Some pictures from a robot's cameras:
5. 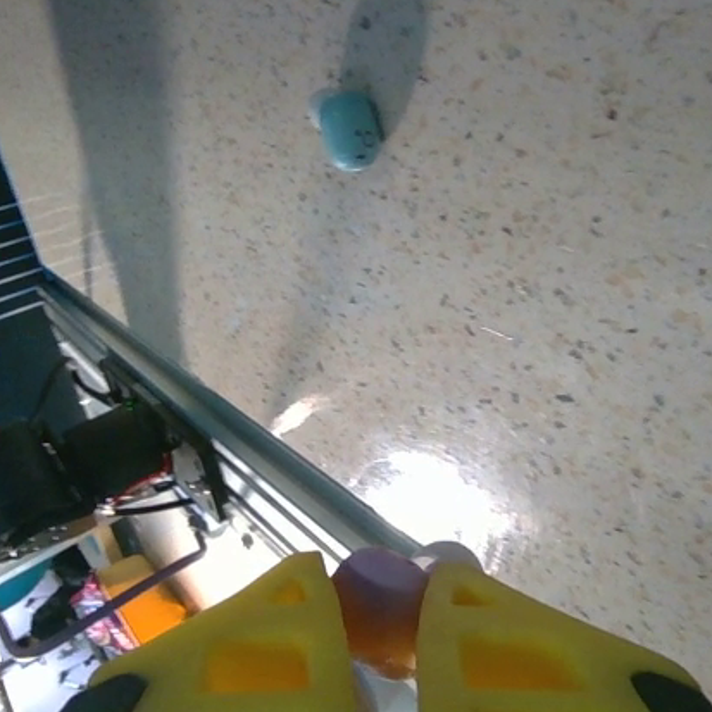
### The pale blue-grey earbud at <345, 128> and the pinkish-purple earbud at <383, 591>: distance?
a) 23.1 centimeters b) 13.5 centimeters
b)

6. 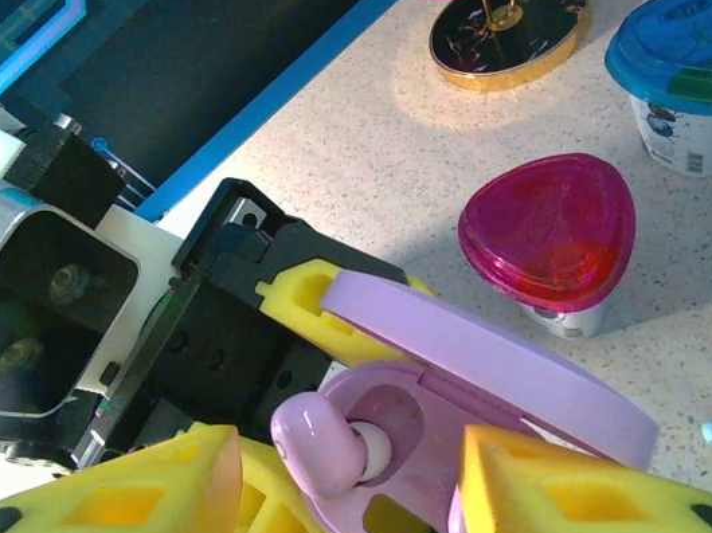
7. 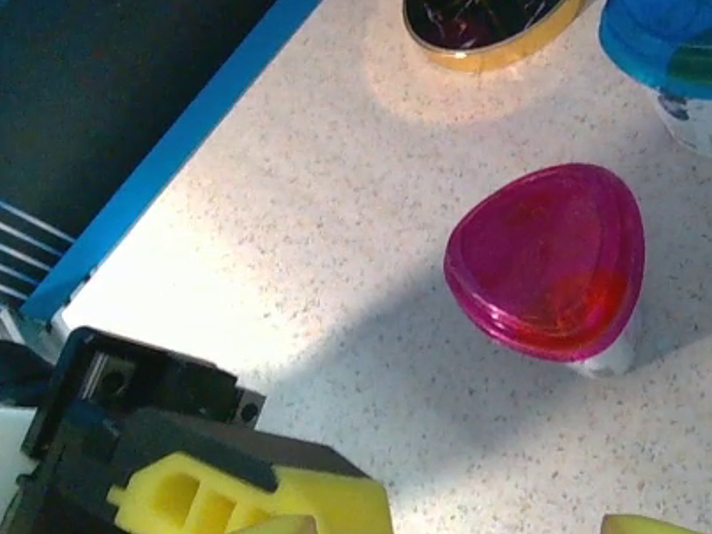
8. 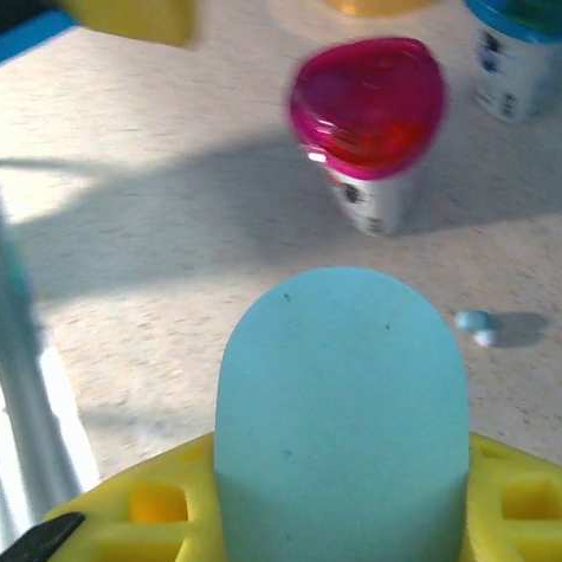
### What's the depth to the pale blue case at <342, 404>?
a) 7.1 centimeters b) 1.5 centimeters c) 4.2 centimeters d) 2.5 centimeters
a)

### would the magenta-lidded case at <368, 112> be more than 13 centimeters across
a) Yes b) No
b)

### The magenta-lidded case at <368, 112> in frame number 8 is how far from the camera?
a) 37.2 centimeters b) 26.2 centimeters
b)

